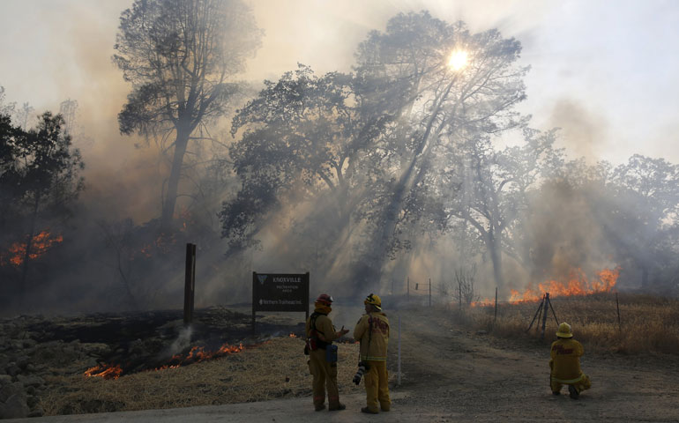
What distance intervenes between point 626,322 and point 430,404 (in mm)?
12266

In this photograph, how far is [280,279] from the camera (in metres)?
17.3

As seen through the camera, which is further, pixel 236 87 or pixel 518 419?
pixel 236 87

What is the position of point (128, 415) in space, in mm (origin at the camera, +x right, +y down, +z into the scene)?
(-3611, 3491, 8320)

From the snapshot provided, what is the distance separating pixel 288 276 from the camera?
17.4m

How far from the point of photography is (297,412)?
8.11 metres

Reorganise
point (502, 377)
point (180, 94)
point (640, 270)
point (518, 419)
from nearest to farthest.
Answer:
point (518, 419) → point (502, 377) → point (180, 94) → point (640, 270)

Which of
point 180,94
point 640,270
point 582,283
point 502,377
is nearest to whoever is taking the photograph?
point 502,377

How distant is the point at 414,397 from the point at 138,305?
30.1m

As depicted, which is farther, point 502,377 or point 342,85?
point 342,85

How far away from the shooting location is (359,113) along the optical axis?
40531 mm

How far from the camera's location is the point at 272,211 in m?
40.5

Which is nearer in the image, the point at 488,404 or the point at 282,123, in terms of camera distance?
the point at 488,404

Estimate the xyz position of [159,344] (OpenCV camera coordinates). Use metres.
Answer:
(-5.74, 4.23, 15.49)

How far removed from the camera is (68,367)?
12766mm

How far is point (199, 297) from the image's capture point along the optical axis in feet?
125

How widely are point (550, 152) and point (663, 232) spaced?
14228 mm

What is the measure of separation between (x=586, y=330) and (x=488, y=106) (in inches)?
1178

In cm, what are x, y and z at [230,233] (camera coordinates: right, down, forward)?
(-919, 182, 4106)

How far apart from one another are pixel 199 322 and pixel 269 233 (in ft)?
88.5

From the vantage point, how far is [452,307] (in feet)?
82.0

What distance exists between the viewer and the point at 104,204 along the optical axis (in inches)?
1677

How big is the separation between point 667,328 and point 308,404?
41.1ft
